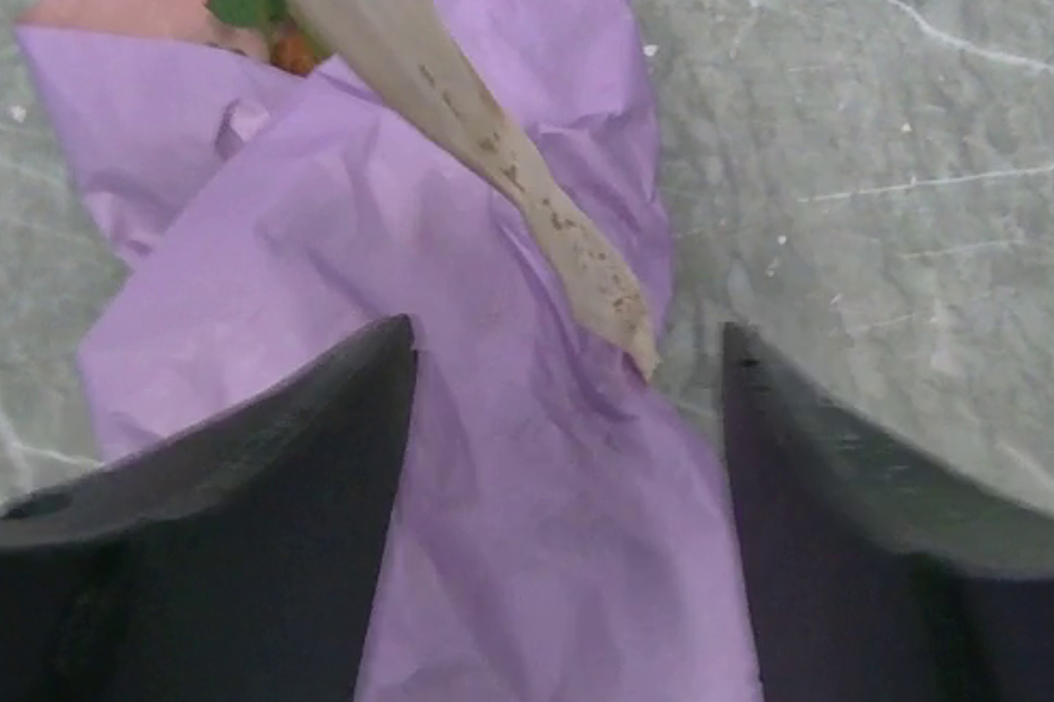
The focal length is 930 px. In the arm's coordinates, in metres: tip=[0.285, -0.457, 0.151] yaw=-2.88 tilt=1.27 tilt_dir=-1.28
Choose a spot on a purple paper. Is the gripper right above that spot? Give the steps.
Purple paper: pixel (557, 619)
Where the gripper would land: (598, 415)
Gap right in the image ≈ -0.008 m
Gap up in the image ≈ -0.042 m
Image right, in the arm's axes = (cos(yaw), sin(yaw)) = (cos(-2.88), sin(-2.88)) = (-0.966, -0.259)
Image up, in the arm's axes = (-sin(yaw), cos(yaw)) = (0.259, -0.966)
Move = gap right · image right + gap up · image up = -0.008 · (-0.966, -0.259) + (-0.042) · (0.259, -0.966) = (-0.003, 0.043) m
New position = tip + move = (0.285, -0.457) + (-0.003, 0.043) = (0.282, -0.414) m
Distance to move = √((-0.003)² + 0.043²) = 0.043 m
Lined up (within 0.02 m)? 0.043 ≥ 0.02, so no
